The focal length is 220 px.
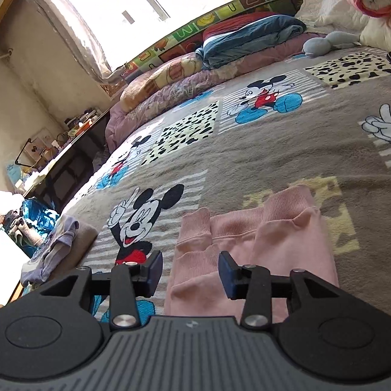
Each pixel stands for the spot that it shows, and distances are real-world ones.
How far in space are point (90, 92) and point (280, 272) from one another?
6.657 feet

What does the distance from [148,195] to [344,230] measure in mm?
409

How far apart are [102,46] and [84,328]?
1.90m

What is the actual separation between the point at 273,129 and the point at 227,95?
1.422 ft

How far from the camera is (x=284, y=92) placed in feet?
1.73

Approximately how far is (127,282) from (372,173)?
0.30 metres

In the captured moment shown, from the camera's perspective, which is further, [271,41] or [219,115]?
[271,41]

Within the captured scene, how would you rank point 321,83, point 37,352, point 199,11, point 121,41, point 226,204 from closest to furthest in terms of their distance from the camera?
1. point 37,352
2. point 226,204
3. point 321,83
4. point 199,11
5. point 121,41

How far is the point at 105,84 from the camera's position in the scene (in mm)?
1556

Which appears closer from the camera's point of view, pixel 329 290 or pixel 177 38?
pixel 329 290

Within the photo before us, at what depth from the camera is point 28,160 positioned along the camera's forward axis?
1512 mm

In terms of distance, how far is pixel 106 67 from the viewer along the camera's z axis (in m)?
1.37

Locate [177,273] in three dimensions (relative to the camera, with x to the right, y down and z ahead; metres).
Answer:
(-0.022, 0.098, 0.269)

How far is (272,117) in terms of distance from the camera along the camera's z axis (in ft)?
1.50

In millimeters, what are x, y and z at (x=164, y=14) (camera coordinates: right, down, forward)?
(-214, -1318, 1218)

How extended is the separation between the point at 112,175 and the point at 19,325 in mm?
825

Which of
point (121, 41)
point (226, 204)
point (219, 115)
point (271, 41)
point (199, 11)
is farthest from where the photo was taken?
point (121, 41)

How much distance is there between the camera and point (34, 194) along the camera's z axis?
1246 millimetres

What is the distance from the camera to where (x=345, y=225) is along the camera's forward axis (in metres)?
0.20

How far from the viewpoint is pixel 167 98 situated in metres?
1.12

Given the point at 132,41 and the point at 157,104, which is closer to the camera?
the point at 157,104

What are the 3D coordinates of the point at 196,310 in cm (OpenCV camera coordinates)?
(0.1, 11.8, 20.9)

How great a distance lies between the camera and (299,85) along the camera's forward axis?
1.689 ft
